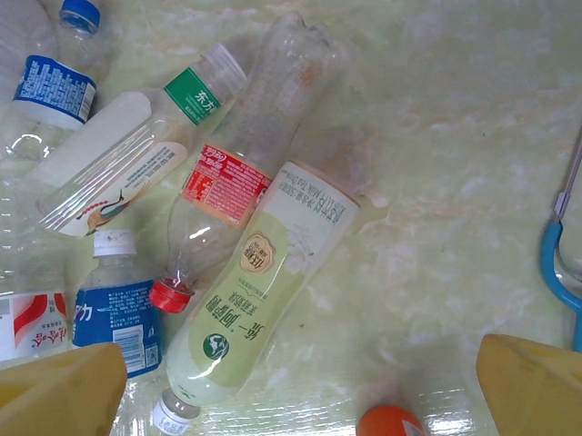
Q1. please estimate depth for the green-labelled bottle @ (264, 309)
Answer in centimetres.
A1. It's roughly 24.0 centimetres from the lens.

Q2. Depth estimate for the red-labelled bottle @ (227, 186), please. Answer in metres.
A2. Its depth is about 0.250 metres.

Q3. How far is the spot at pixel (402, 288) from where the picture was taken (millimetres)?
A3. The spot at pixel (402, 288) sits about 277 millimetres away.

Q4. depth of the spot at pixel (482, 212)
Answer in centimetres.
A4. Estimated at 27.2 centimetres.

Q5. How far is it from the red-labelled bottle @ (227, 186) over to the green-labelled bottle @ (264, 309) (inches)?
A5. Somewhere around 3.5 inches.

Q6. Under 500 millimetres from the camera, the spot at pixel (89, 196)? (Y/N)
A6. Y

